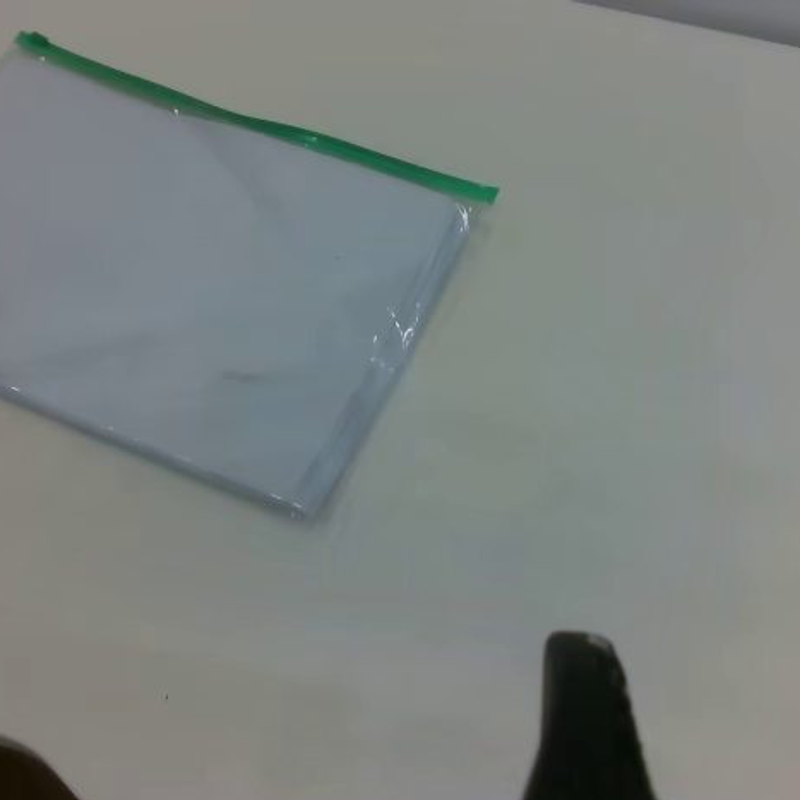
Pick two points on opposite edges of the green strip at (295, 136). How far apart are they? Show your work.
Physical span: about 31.5 cm
Opposite edges: (16, 42), (492, 202)
Span in the image = sqrt((492 - 16)^2 + (202 - 42)^2) = 502 px
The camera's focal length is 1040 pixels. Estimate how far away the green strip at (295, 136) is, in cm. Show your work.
Distance from the camera = focal length * physical span / span in the image = 1040 * 31.5 / 502 = 65.3 cm
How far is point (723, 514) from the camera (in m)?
0.523
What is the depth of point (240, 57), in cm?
66.9
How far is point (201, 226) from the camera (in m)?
0.592
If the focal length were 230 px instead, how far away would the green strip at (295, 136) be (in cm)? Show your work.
Distance from the camera = focal length * physical span / span in the image = 230 * 31.5 / 502 = 14.4 cm
